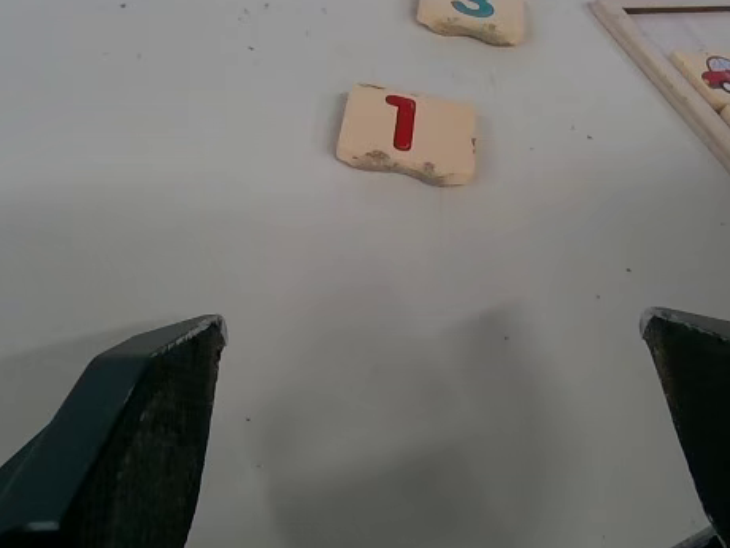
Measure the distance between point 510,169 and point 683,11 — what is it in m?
0.135

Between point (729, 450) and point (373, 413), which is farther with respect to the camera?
point (373, 413)

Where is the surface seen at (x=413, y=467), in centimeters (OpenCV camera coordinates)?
(0.9, 3.7, 12.2)

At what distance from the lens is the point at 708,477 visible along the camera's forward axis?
0.083 m

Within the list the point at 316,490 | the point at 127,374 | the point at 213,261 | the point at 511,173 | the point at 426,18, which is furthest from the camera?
the point at 426,18

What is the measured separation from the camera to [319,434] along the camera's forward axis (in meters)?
0.121

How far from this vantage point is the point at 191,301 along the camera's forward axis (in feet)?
0.431

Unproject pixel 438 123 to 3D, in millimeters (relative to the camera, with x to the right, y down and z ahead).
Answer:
(21, -42, 175)

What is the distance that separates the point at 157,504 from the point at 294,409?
1.97 inches

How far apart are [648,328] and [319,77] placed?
0.119m

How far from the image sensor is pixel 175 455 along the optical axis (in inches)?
3.19

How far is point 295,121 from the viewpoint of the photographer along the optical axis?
0.169 m

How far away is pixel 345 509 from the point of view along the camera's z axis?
0.115m

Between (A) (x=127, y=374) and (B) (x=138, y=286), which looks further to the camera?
(B) (x=138, y=286)

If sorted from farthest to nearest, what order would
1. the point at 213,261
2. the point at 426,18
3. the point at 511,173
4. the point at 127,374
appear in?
1. the point at 426,18
2. the point at 511,173
3. the point at 213,261
4. the point at 127,374

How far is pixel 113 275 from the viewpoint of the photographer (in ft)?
0.431

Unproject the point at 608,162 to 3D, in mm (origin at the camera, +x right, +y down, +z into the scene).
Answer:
(73, -33, 185)

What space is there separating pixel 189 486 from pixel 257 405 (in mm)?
36

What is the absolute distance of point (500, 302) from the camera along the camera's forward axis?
14.8 cm

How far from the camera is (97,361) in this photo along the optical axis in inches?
3.00

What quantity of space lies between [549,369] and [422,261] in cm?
3.8

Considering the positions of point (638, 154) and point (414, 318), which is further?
point (638, 154)

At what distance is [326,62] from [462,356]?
99 mm
